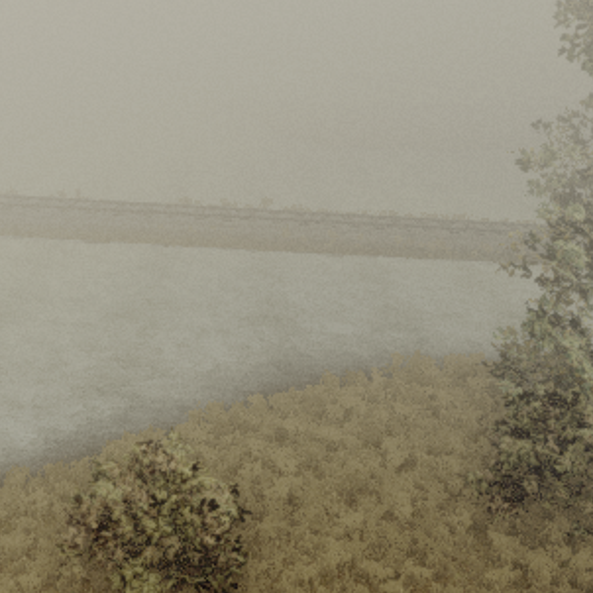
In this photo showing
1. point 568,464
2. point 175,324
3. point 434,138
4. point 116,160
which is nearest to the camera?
point 568,464

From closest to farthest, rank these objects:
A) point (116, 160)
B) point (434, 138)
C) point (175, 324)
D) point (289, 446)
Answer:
point (289, 446) → point (175, 324) → point (116, 160) → point (434, 138)

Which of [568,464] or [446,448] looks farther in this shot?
[446,448]

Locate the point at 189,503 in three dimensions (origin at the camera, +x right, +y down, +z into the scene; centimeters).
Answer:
(-189, 346, 1171)

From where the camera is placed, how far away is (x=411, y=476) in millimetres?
16452

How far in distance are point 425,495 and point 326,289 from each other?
13.1m

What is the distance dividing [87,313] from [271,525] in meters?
12.7

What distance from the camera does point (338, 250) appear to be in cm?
3249

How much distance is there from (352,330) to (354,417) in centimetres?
658

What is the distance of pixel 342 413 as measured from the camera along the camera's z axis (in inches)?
722

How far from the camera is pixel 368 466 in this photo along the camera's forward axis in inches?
656

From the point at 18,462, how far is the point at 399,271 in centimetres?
1999

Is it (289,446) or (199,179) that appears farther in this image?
(199,179)

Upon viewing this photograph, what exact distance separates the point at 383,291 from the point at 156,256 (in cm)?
1082

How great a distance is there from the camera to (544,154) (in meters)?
20.6

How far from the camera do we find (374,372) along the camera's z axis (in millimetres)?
20461

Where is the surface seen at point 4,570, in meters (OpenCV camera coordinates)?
(-5.63, 5.10, 13.02)

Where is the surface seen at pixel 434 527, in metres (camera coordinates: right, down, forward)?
(2.94, 4.78, 14.89)
